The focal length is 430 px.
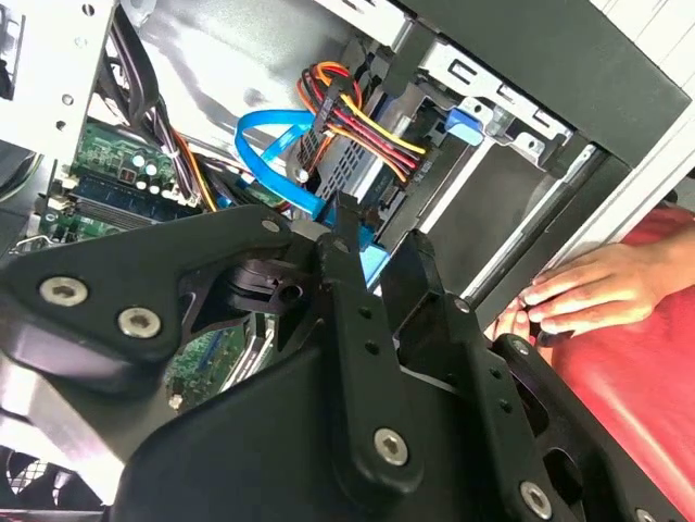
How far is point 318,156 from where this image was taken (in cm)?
27.0

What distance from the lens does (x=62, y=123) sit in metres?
0.149

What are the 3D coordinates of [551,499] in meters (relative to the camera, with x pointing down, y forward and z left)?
(0.039, 0.068, -0.033)

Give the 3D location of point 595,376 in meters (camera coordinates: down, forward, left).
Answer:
(0.176, 0.630, -0.369)

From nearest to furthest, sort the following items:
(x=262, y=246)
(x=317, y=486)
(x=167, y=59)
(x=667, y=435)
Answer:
(x=317, y=486) < (x=262, y=246) < (x=167, y=59) < (x=667, y=435)

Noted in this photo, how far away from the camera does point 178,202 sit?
1.053 feet

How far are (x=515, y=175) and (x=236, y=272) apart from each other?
195 mm

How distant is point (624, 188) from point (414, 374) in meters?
0.461

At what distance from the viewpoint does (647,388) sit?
1.867 feet

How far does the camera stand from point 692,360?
0.539 metres

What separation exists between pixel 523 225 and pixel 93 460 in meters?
0.205

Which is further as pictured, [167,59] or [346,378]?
[167,59]

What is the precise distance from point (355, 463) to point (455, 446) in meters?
0.029

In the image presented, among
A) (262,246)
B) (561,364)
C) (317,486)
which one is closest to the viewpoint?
(317,486)

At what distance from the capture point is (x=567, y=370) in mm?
669

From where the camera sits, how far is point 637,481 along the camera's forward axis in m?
0.087

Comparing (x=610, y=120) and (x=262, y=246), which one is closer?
(x=262, y=246)

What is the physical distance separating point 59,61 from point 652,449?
2.357 feet

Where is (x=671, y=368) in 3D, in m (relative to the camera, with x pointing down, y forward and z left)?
(0.143, 0.553, -0.424)

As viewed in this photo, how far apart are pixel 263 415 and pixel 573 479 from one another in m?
0.070

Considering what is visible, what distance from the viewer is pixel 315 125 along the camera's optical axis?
190 mm

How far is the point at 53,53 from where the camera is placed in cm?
13.7

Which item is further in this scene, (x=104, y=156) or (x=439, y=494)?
(x=104, y=156)
